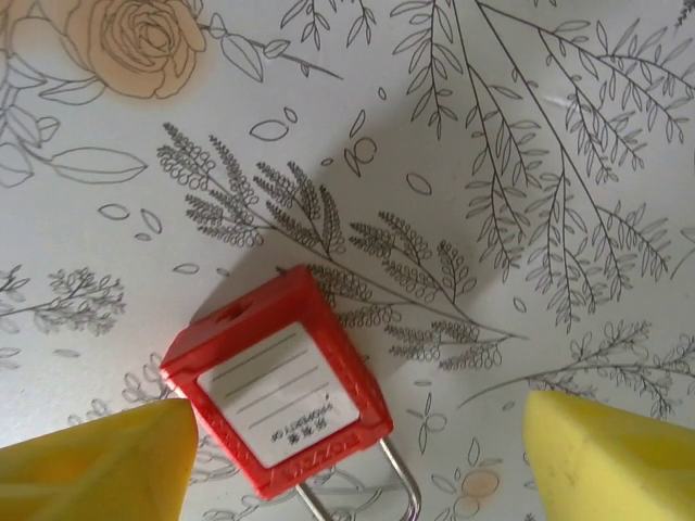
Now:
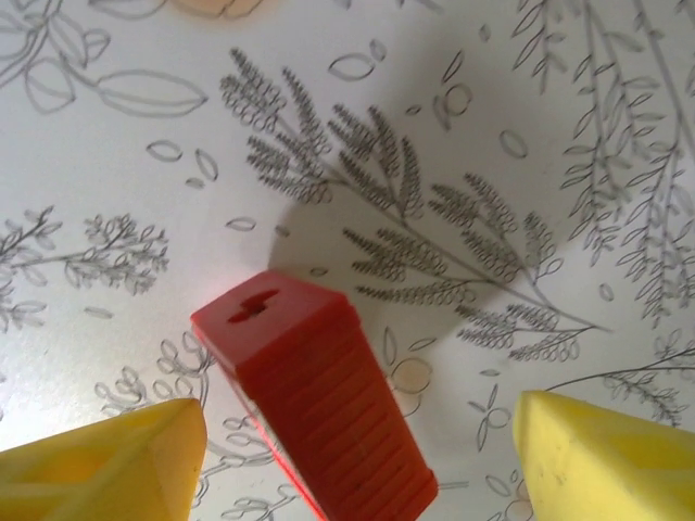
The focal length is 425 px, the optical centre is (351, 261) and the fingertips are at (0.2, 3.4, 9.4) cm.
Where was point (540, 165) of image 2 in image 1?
[445, 200]
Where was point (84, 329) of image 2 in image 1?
[55, 368]
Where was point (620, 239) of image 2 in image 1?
[526, 258]
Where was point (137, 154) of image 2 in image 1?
[90, 216]
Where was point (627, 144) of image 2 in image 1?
[519, 177]
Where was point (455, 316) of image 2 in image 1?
[385, 335]
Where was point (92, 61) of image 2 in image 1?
[46, 142]
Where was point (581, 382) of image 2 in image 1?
[509, 385]
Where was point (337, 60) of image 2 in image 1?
[255, 125]
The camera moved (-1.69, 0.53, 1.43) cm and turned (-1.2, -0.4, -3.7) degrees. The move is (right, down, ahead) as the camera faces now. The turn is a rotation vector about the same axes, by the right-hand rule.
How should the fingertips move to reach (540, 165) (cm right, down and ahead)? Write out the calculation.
Match in image 1: (445, 200)
Lens distortion: small
Without the rotation = (445, 200) rotated by (1.2, 0.4, 3.7) degrees = (452, 197)
Parallax in x = 452 − 540 = -88 px
Pixels from centre = 452 − 351 = 101 px
Depth = (focal length × move right − pixels from centre × move ahead) ÷ parallax = (425 × (-1.69) − 101 × 1.43) ÷ (-88) = (-718.25 − 144.43) ÷ (-88) = -862.68 ÷ (-88) = 9.8 cm
Right of the camera = (x − centre x) × depth ÷ focal length = (540 − 351) × 9.8 ÷ 425 = 4.4 cm
Down from the camera = (y − centre y) × depth ÷ focal length = (165 − 261) × 9.8 ÷ 425 = -2.2 cm
From the fingertips = (right, down, depth) − fingertips = (4.4, -2.2, 9.8) − (0.2, 3.4, 9.4) = (4.2, -5.6, 0.4) cm
Between the fingers? no
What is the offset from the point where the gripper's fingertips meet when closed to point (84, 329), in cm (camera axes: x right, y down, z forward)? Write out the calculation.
Match in image 1: (55, 368)
Lens distortion: small
Without the rotation = (55, 368) rotated by (1.2, 0.4, 3.7) degrees = (55, 339)
Parallax in x = 55 − 84 = -29 px
Pixels from centre = 55 − 351 = -296 px
Depth = (focal length × move right − pixels from centre × move ahead) ÷ parallax = (425 × (-1.69) − (-296) × 1.43) ÷ (-29) = (-718.25 − (-423.28)) ÷ (-29) = -294.97 ÷ (-29) = 10.2 cm
Right of the camera = (x − centre x) × depth ÷ focal length = (84 − 351) × 10.2 ÷ 425 = -6.4 cm
Down from the camera = (y − centre y) × depth ÷ focal length = (329 − 261) × 10.2 ÷ 425 = 1.6 cm
From the fingertips = (right, down, depth) − fingertips = (-6.4, 1.6, 10.2) − (0.2, 3.4, 9.4) = (-6.6, -1.8, 0.8) cm
Between the fingers? no
